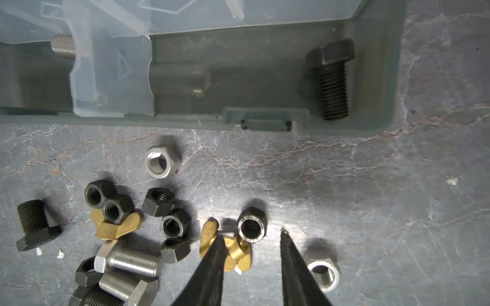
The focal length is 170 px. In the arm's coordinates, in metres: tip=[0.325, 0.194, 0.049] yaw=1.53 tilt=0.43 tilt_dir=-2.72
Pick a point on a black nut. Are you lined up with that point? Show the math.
Black nut: at (252, 227)
Where the gripper would land: (263, 219)
Error right in the image ≈ -0.010 m
Error up in the image ≈ -0.011 m
Image right, in the arm's axes = (cos(yaw), sin(yaw)) = (cos(1.53), sin(1.53)) = (0.041, 0.999)
Image up, in the arm's axes = (-sin(yaw), cos(yaw)) = (-0.999, 0.041)
Move = error right × image right + error up × image up = -0.010 × (0.041, 0.999) + (-0.011) × (-0.999, 0.041) = (0.011, -0.010) m
Target = tip + move = (0.325, 0.194) + (0.011, -0.010) = (0.336, 0.184) m
Length of the move = √(0.011² + (-0.010)²) = 0.015 m
Lined up (within 0.02 m)? 0.015 < 0.02, so yes
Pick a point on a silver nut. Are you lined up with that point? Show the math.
Silver nut: at (322, 270)
Where the gripper would land: (263, 219)
Error right in the image ≈ 0.045 m
Error up in the image ≈ -0.037 m
Image right, in the arm's axes = (cos(yaw), sin(yaw)) = (cos(1.53), sin(1.53)) = (0.041, 0.999)
Image up, in the arm's axes = (-sin(yaw), cos(yaw)) = (-0.999, 0.041)
Move = error right × image right + error up × image up = 0.045 × (0.041, 0.999) + (-0.037) × (-0.999, 0.041) = (0.039, 0.043) m
Target = tip + move = (0.325, 0.194) + (0.039, 0.043) = (0.364, 0.237) m
Length of the move = √(0.039² + 0.043²) = 0.058 m
Lined up (within 0.02 m)? 0.058 ≥ 0.02, so no
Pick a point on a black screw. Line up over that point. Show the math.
Black screw: at (330, 79)
Where the gripper would land: (263, 219)
Error right in the image ≈ 0.039 m
Error up in the image ≈ 0.089 m
Image right, in the arm's axes = (cos(yaw), sin(yaw)) = (cos(1.53), sin(1.53)) = (0.041, 0.999)
Image up, in the arm's axes = (-sin(yaw), cos(yaw)) = (-0.999, 0.041)
Move = error right × image right + error up × image up = 0.039 × (0.041, 0.999) + 0.089 × (-0.999, 0.041) = (-0.087, 0.043) m
Target = tip + move = (0.325, 0.194) + (-0.087, 0.043) = (0.238, 0.237) m
Length of the move = √((-0.087)² + 0.043²) = 0.097 m
Lined up already (within 0.02 m)? 0.097 ≥ 0.02, so no
